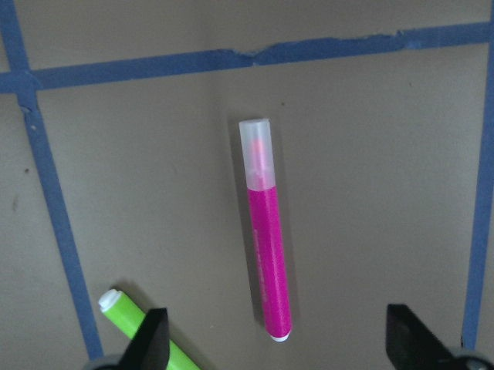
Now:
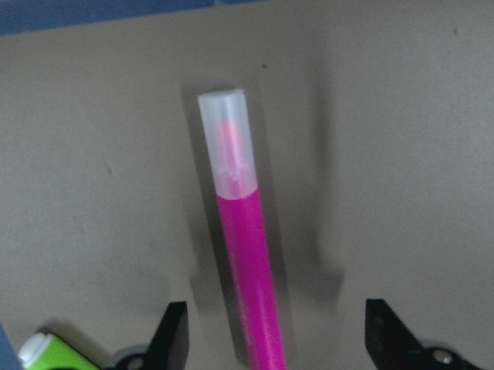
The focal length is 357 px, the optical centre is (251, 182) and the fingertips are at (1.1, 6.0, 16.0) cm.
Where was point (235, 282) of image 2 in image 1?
[257, 252]
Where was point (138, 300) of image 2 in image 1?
[185, 267]
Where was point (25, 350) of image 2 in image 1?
[103, 299]
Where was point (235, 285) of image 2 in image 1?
[257, 255]
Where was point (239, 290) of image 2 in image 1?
[260, 257]
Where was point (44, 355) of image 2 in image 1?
[116, 304]
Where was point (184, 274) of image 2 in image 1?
[220, 246]
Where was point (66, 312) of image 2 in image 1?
[133, 274]
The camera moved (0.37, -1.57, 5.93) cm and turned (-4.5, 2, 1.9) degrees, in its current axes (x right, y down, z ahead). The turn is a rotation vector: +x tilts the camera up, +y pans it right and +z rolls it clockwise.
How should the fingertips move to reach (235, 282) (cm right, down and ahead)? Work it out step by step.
In image 1: (257, 252)
Lens distortion: small
Without the rotation = (257, 252) rotated by (4.5, -2, -1.9) degrees = (246, 223)
Parallax in y = 223 − 282 = -59 px
Pixels from centre = 223 − 182 = 41 px
Depth = (focal length × move down − pixels from centre × move ahead) ÷ parallax = (357 × (-1.57) − 41 × 5.93) ÷ (-59) = (-560.49 − 243.13) ÷ (-59) = -803.62 ÷ (-59) = 13.6 cm
Right of the camera = (x − centre x) × depth ÷ focal length = (235 − 251) × 13.6 ÷ 357 = -0.6 cm
Down from the camera = (y − centre y) × depth ÷ focal length = (282 − 182) × 13.6 ÷ 357 = 3.8 cm
Offset = (right, down, depth) − fingertips = (-0.6, 3.8, 13.6) − (1.1, 6.0, 16.0) = (-1.7, -2.2, -2.4) cm
Would the fingertips close on that exact spot? no
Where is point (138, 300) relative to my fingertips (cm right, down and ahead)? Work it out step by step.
In image 1: (185, 267)
Lens distortion: small
Without the rotation = (185, 267) rotated by (4.5, -2, -1.9) degrees = (176, 241)
Parallax in y = 241 − 300 = -59 px
Pixels from centre = 241 − 182 = 59 px
Depth = (focal length × move down − pixels from centre × move ahead) ÷ parallax = (357 × (-1.57) − 59 × 5.93) ÷ (-59) = (-560.49 − 349.87) ÷ (-59) = -910.36 ÷ (-59) = 15.4 cm
Right of the camera = (x − centre x) × depth ÷ focal length = (138 − 251) × 15.4 ÷ 357 = -4.9 cm
Down from the camera = (y − centre y) × depth ÷ focal length = (300 − 182) × 15.4 ÷ 357 = 5.1 cm
Offset = (right, down, depth) − fingertips = (-4.9, 5.1, 15.4) − (1.1, 6.0, 16.0) = (-6.0, -0.9, -0.6) cm
Would the fingertips close on that exact spot? no
